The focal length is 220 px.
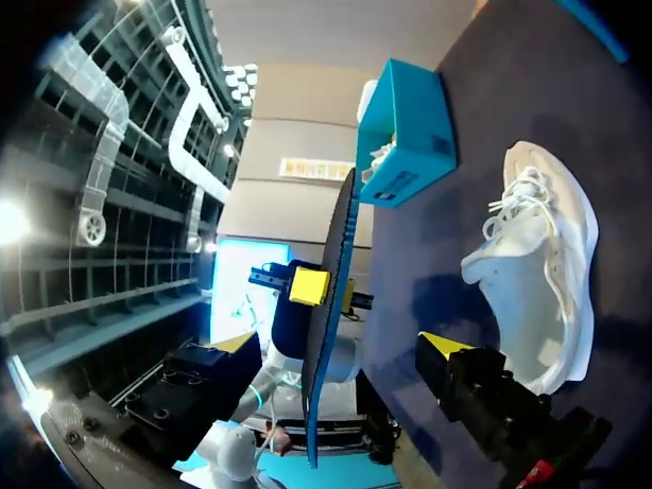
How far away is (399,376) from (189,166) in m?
5.831

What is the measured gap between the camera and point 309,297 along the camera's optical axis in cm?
15.2

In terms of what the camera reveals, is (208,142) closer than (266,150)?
No

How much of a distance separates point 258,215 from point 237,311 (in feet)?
2.940

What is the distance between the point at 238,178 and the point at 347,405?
2232 millimetres

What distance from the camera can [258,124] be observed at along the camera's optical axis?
231.8 centimetres

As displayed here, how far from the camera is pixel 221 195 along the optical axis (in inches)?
233.59

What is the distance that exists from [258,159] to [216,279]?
1335 mm

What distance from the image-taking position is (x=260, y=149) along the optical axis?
7.437ft

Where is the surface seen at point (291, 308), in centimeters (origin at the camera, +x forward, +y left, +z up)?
(23.9, 3.9, -7.0)

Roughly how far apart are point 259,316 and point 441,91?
6.110 feet

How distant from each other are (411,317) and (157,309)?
20.639ft

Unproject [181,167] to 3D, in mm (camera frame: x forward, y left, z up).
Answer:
(4257, 3438, 1856)

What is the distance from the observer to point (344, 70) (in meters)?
1.683

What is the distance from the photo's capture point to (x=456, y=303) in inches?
13.95

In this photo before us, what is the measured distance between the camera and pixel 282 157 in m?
2.270

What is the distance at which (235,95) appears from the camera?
5048 mm

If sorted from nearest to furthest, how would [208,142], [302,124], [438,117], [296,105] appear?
[438,117], [296,105], [302,124], [208,142]

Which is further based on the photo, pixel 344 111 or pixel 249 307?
pixel 344 111

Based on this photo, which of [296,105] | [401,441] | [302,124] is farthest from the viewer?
[302,124]

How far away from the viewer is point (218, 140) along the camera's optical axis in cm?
571.3

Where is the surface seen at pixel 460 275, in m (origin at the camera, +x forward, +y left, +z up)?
(0.354, -0.245, -0.055)

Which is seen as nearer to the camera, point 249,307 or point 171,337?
point 249,307
